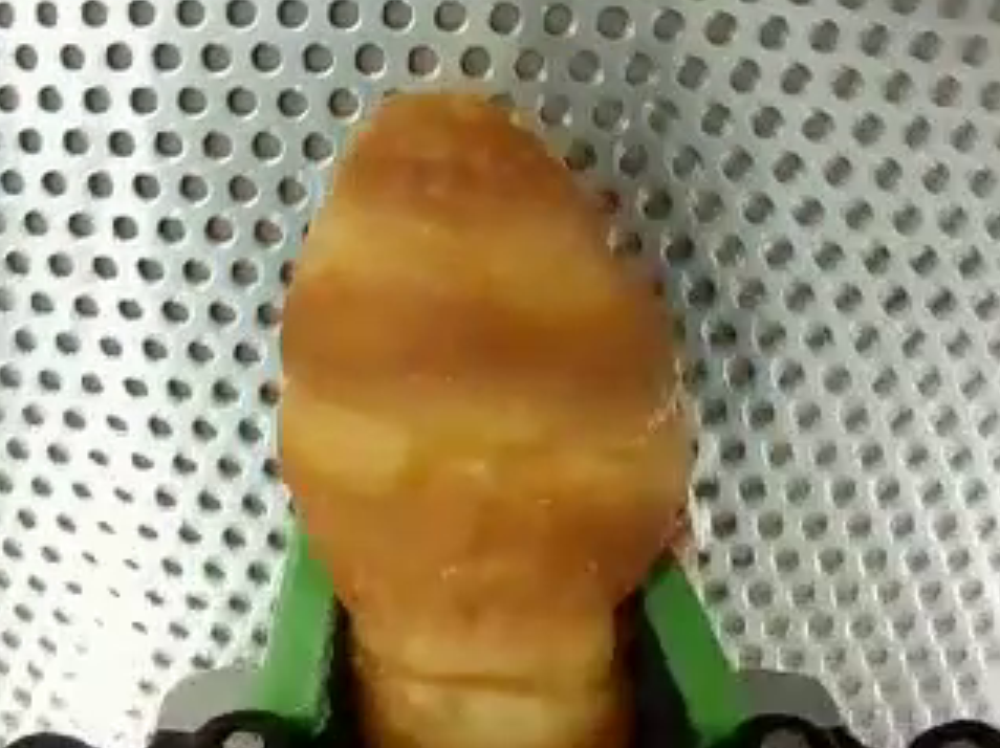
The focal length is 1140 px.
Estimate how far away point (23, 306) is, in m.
0.186
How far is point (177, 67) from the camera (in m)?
0.175
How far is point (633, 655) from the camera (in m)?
0.127
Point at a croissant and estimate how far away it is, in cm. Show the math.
Pixel: (488, 438)
Edges: (316, 545), (665, 545)
Size in the image = 665 - 316 = 349 px
True size ≈ 4.0 cm
Depth = focal length · true size / size in the image = 1140 · 4.0 / 349 = 13.1 cm
